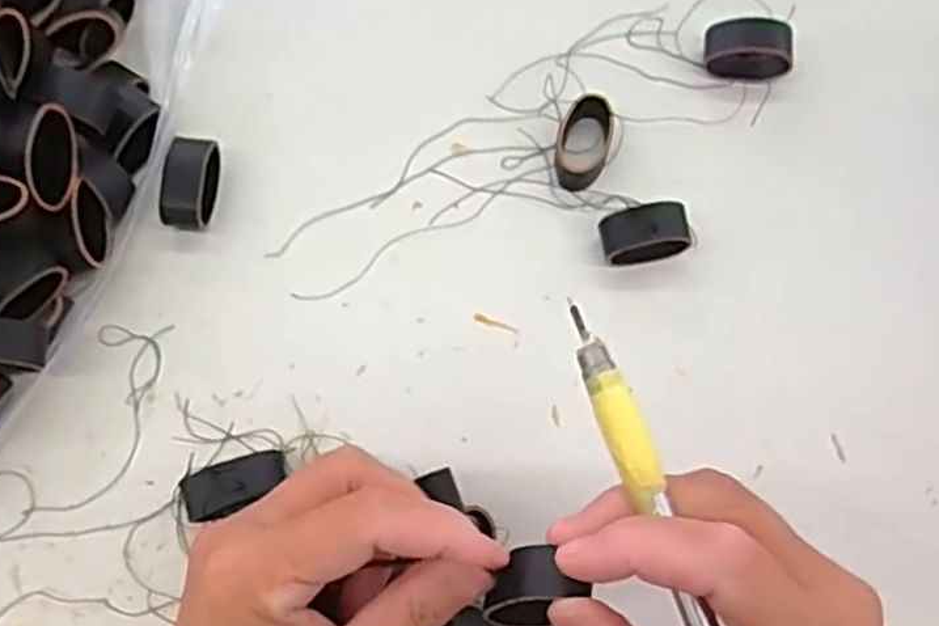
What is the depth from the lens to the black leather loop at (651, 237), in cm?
37.2
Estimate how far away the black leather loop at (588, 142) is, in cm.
38.8
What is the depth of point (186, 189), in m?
0.370
